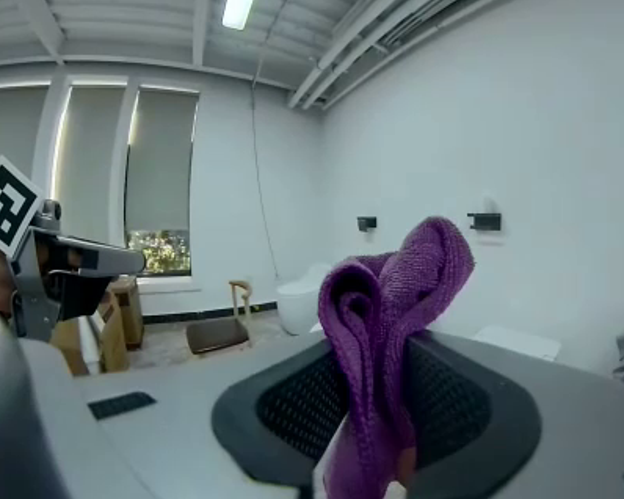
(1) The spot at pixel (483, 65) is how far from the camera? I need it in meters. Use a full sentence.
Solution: In camera coordinates, the spot at pixel (483, 65) has a depth of 0.892 meters.
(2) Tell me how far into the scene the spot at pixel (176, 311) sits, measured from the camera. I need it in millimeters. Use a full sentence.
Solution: The camera sees the spot at pixel (176, 311) at a depth of 2636 millimeters.
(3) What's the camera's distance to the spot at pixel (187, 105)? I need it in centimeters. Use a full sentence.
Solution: The camera is separated from the spot at pixel (187, 105) by 250.6 centimeters.
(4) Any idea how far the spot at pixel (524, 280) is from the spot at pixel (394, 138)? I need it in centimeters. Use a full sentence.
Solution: The spot at pixel (524, 280) and the spot at pixel (394, 138) sit about 142.6 centimeters from each other.
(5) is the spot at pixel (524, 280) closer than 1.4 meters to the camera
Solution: yes
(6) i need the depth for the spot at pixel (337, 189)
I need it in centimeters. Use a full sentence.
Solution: Measured from the camera, the spot at pixel (337, 189) is 263.7 centimeters away.
